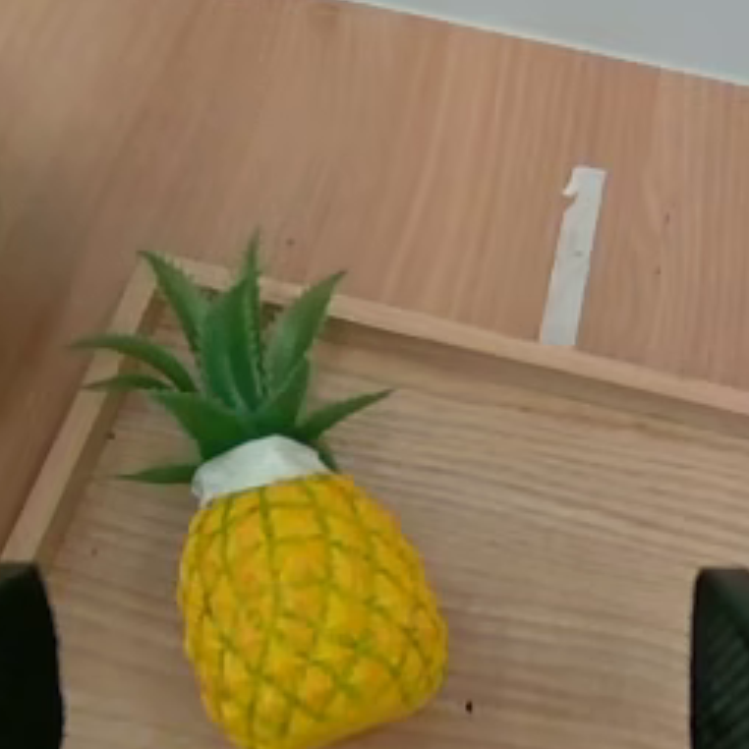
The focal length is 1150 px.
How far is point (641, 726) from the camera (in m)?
0.304
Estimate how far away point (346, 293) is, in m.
0.377
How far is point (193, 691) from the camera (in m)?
0.297
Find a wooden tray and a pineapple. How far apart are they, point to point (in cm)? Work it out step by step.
Wooden tray: at (564, 488), depth ≈ 33.9 cm
Pineapple: at (314, 638), depth ≈ 25.2 cm
Gap in the image plane ≈ 6.3 cm
Depth gap = 33.9 − 25.2 = 8.7 cm
Straight-line distance = √(gap in the image plane² + depth gap²) = √(6.3² + 8.7²) = 10.7 cm
